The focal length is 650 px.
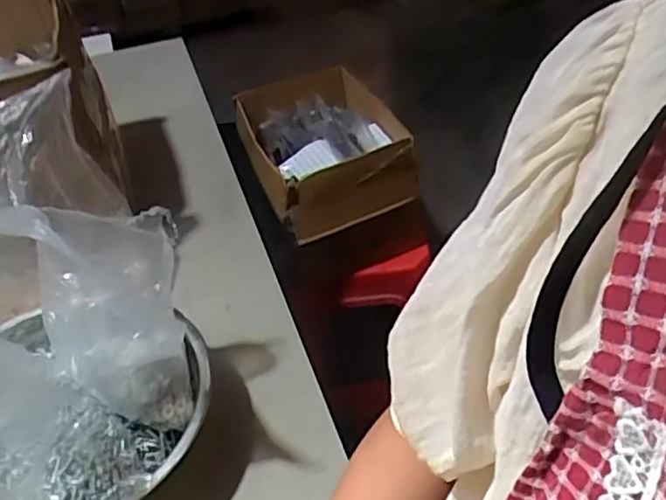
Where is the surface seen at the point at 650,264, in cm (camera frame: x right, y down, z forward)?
(10.0, 0.5, 20.7)

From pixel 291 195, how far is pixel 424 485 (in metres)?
0.730

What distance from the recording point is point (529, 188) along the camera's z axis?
24.9cm

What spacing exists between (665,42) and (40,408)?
1.702 feet

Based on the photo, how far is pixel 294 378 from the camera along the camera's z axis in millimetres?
661

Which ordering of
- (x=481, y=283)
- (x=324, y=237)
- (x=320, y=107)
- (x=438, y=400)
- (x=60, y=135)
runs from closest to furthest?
(x=481, y=283) → (x=438, y=400) → (x=60, y=135) → (x=324, y=237) → (x=320, y=107)

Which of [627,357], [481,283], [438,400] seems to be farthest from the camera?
[438,400]

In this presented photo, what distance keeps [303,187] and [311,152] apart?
0.183 metres

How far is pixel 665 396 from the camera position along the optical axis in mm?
198

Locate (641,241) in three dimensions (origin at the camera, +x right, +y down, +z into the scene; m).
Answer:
(0.100, -0.003, 0.211)

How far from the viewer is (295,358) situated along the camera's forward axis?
0.677 meters

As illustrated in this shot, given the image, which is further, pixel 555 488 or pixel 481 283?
pixel 481 283

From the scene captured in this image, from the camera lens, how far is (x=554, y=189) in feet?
0.804

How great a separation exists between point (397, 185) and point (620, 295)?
935 millimetres

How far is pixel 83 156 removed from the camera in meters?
0.750

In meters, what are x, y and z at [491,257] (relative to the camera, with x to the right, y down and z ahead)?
(0.064, 0.003, 0.265)

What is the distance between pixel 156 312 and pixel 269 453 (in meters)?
0.166

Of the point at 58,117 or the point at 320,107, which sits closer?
the point at 58,117

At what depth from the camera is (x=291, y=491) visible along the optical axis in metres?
0.558

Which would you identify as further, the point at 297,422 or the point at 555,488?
the point at 297,422

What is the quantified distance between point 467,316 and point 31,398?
1.373 ft

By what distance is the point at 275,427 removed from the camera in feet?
2.038

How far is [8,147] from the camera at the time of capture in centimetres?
70.0
